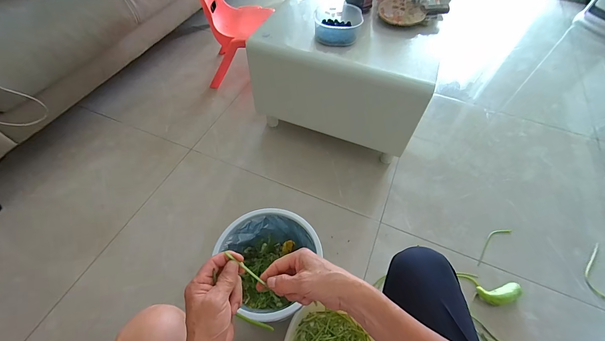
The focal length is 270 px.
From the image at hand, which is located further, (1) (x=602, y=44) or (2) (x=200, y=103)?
(1) (x=602, y=44)

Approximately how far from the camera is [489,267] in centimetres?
86.5

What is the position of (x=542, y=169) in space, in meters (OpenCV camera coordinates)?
(0.964, -0.002, 1.103)

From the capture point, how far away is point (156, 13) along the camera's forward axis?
3.811 ft

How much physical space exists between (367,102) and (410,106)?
0.16 metres

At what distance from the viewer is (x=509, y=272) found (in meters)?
0.86

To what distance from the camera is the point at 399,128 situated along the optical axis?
0.91 meters

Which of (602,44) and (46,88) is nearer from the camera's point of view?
(46,88)

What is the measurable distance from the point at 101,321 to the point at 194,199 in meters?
0.41

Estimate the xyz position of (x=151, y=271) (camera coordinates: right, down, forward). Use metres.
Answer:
(-0.460, 0.308, 0.838)

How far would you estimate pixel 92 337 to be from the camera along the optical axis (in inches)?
29.18

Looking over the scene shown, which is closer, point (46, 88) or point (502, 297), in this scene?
point (502, 297)

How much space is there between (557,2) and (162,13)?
94.73 inches

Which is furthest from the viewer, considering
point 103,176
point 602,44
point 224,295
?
point 602,44

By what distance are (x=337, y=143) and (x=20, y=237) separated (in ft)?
3.62

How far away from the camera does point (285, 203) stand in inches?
37.60

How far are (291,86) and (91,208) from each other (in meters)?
0.82

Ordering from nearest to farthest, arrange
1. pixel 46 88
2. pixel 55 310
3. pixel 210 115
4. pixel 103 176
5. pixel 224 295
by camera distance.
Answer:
pixel 224 295, pixel 55 310, pixel 46 88, pixel 103 176, pixel 210 115

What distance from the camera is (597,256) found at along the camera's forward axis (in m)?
0.91

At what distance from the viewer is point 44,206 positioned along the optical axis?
0.93 meters

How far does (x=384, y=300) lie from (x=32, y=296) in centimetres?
98.5

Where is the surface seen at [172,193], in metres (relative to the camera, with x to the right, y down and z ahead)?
(-0.462, 0.082, 0.980)

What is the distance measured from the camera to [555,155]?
1140 millimetres
